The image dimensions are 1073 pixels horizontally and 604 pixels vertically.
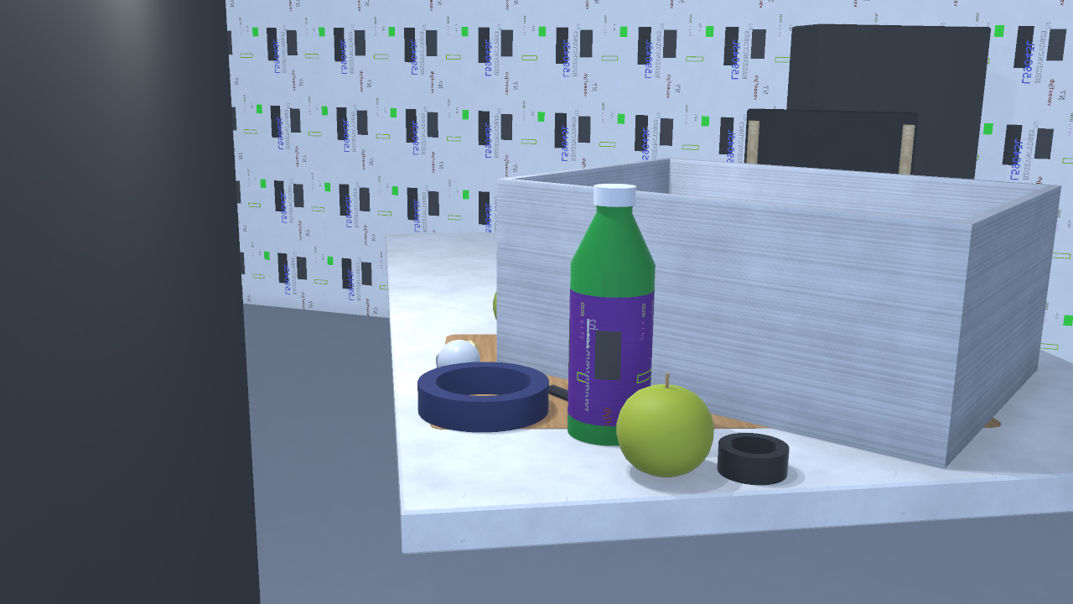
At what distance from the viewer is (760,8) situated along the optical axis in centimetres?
316.9

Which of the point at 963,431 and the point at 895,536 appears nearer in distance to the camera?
the point at 963,431

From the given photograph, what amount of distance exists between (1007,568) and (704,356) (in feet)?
4.90

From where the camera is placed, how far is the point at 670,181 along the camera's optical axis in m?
1.11

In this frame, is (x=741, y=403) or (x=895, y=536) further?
(x=895, y=536)

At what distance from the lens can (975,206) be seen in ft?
3.02

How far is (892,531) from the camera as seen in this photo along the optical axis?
2.11 meters

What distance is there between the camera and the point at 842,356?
71.7 centimetres

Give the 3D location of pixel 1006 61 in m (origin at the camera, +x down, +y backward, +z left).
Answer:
(-0.718, -2.975, -1.405)

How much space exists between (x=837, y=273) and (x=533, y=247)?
273 mm

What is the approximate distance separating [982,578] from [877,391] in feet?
4.71

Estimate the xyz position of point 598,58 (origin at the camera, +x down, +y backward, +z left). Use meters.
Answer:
(-0.825, -3.373, -0.209)

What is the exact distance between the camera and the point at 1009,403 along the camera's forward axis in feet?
2.71

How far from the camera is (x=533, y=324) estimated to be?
34.90 inches

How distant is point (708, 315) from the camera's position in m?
0.78

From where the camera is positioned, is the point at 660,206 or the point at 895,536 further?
the point at 895,536

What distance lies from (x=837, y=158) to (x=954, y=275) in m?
1.98
